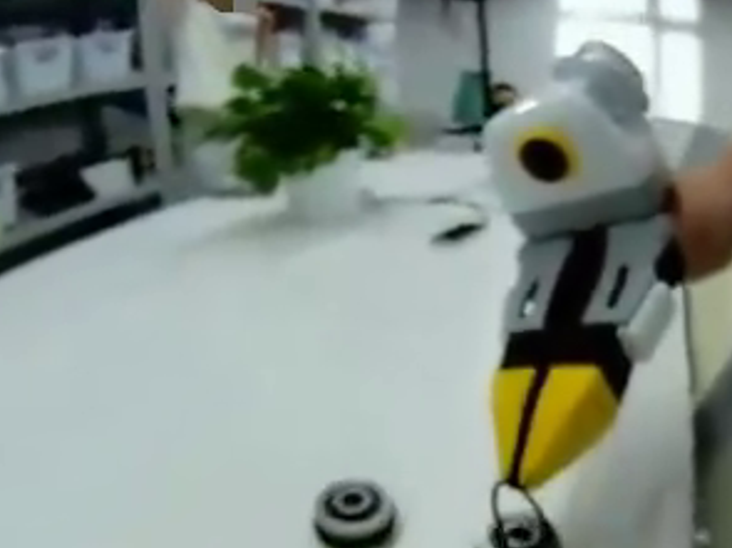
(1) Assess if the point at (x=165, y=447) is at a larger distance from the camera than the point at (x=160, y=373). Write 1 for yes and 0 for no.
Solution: 0
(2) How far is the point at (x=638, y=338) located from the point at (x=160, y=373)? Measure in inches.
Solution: Around 15.6 in.
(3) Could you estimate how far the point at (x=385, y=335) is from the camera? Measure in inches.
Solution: Around 18.9 in.
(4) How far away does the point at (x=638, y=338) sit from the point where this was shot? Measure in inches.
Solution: Around 7.0 in.
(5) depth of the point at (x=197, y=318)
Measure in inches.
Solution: Around 22.2 in.
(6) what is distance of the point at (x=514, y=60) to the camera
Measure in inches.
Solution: Around 191.3 in.
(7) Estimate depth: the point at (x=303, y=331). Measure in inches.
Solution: Around 19.8 in.
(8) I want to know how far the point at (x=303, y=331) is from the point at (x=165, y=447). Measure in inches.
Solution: Around 7.8 in.
